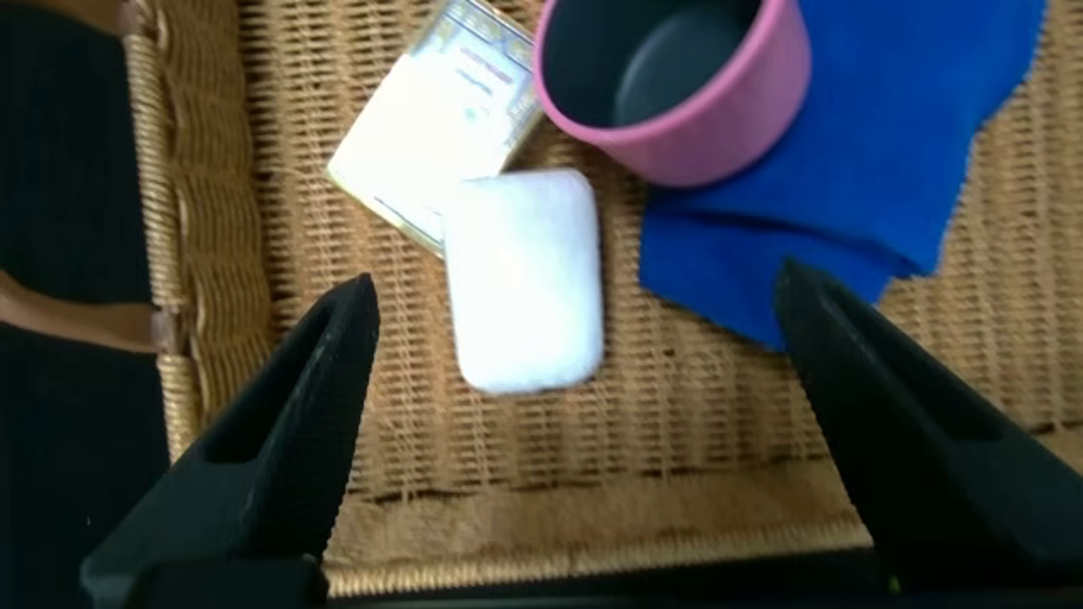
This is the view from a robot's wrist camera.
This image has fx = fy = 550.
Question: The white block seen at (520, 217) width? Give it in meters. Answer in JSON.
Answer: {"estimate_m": 0.060}

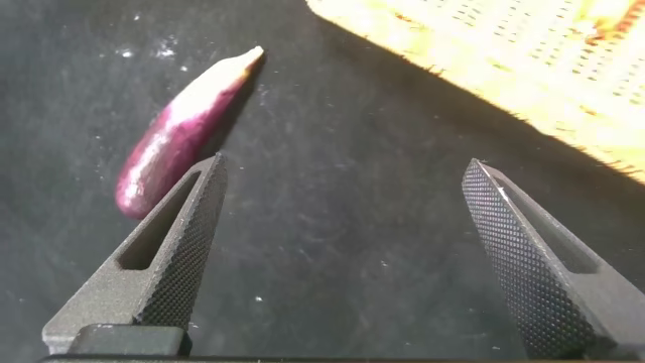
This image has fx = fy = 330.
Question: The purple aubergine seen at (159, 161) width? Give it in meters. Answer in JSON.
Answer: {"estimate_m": 0.042}

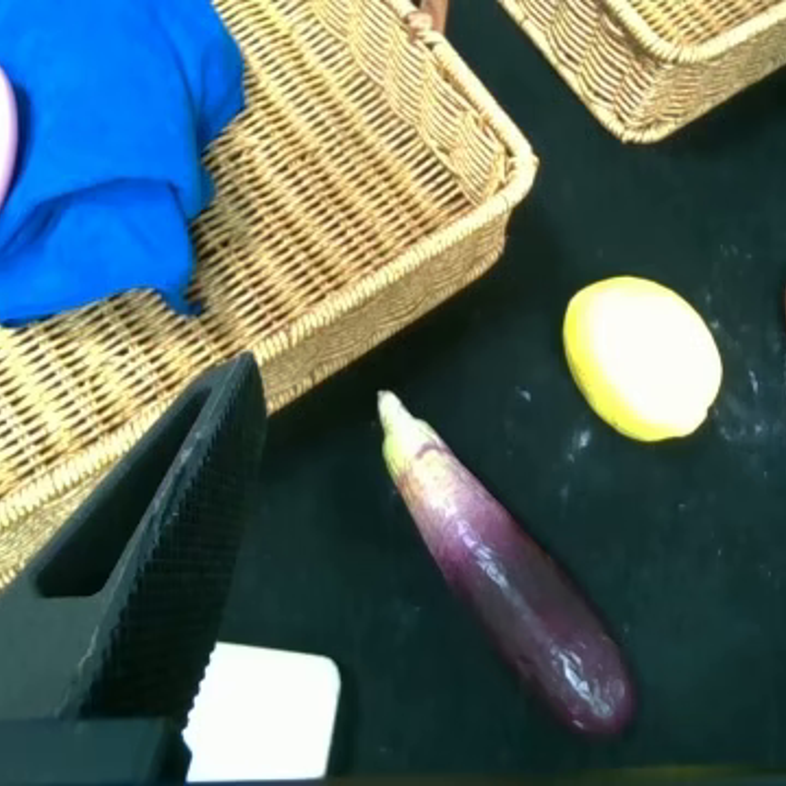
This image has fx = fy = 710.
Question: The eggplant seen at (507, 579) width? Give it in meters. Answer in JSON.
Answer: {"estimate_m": 0.037}

